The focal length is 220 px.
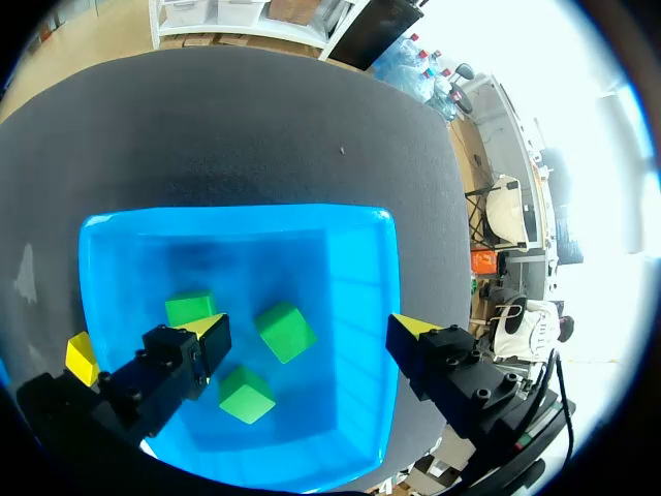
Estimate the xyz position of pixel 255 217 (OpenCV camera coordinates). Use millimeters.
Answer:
(-26, -10, 90)

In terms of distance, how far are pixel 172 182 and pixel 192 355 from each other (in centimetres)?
13.2

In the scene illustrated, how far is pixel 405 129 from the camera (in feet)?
0.777

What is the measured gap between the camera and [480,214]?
5.215 feet

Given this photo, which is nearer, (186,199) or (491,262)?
(186,199)

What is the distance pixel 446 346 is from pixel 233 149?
187 millimetres

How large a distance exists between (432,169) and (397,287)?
209mm

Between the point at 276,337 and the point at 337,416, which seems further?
the point at 337,416

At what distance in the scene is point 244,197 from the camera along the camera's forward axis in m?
0.159

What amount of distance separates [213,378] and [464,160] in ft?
7.545

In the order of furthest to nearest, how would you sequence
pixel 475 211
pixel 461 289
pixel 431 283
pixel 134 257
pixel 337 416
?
pixel 475 211, pixel 461 289, pixel 431 283, pixel 337 416, pixel 134 257

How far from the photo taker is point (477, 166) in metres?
1.768

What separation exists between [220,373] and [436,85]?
1.507m

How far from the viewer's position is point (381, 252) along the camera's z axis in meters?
0.119

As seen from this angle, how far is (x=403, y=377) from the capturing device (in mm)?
207

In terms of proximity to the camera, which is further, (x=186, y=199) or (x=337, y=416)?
(x=337, y=416)

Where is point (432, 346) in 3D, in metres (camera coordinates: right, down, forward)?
(0.040, 0.037, 0.062)

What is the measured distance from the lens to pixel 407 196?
22.4cm

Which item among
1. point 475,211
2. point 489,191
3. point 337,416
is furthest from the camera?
point 475,211

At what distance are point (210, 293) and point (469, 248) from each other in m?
0.332

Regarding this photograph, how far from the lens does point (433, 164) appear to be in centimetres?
25.1

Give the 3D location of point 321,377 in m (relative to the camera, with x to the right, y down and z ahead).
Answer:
(0.005, 0.120, 0.165)

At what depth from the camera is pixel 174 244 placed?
13.2 centimetres
